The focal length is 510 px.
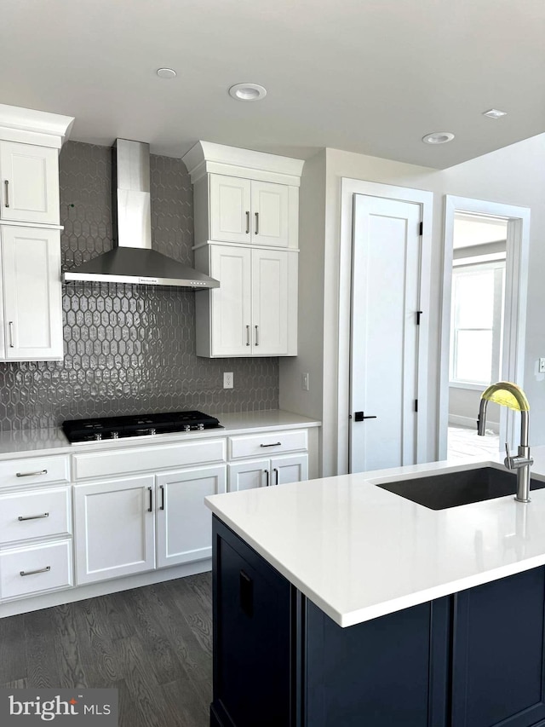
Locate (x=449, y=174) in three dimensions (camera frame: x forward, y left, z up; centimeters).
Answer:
(389, -134, 143)

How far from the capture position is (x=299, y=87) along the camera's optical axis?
8.27 ft

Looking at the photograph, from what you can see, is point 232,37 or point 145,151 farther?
point 145,151

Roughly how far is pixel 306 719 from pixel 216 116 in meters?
2.79

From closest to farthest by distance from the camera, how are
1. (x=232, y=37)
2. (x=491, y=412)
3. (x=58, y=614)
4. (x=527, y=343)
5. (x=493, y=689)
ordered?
1. (x=493, y=689)
2. (x=232, y=37)
3. (x=58, y=614)
4. (x=527, y=343)
5. (x=491, y=412)

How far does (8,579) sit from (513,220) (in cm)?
441

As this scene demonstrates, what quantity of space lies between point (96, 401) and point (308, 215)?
1.91 meters

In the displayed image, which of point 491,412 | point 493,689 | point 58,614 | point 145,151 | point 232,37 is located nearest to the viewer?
point 493,689

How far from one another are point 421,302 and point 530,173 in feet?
5.35

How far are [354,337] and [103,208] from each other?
1.86 meters

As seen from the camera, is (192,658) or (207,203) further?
(207,203)

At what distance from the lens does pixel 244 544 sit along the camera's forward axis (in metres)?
1.65

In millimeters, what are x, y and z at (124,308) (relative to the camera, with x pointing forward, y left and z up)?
(3412, 981, 362)

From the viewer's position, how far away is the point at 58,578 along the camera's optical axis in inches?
109

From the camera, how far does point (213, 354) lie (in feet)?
11.2

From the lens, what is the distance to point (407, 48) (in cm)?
217

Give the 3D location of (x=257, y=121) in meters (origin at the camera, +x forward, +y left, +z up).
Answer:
(2.93, 0.09, 1.38)

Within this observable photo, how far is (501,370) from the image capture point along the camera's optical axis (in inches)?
174

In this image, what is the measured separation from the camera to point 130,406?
11.4 ft

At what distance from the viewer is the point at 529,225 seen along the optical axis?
4.32 m

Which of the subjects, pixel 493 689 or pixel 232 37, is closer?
pixel 493 689

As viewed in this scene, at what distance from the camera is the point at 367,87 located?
8.30ft

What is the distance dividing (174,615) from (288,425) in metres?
1.29
